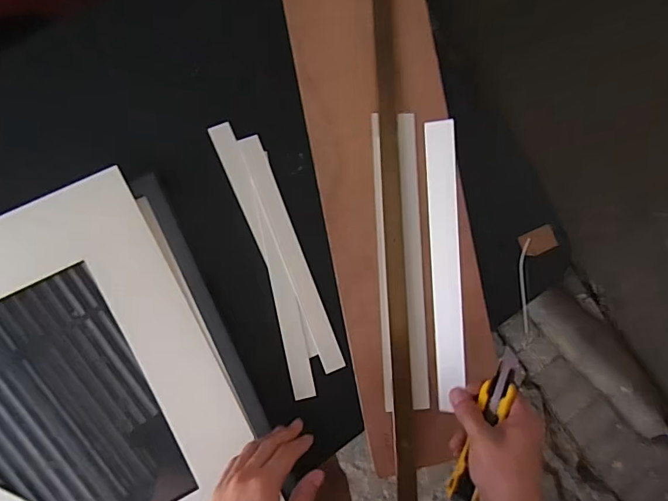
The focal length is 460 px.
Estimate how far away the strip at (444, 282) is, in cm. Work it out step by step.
Edge pixels: (439, 119), (452, 411)
True span ~ 29.3 cm
Span in the image = sqrt((452 - 439)**2 + (411 - 119)**2) = 292 px
Distance = focal length * true span / span in the image = 460 * 29.3 / 292 = 46.2 cm
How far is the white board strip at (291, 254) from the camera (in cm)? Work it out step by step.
Edge pixels: (247, 137), (335, 370)
True span ~ 29.8 cm
Span in the image = sqrt((335 - 247)**2 + (370 - 137)**2) = 249 px
Distance = focal length * true span / span in the image = 460 * 29.8 / 249 = 55.1 cm
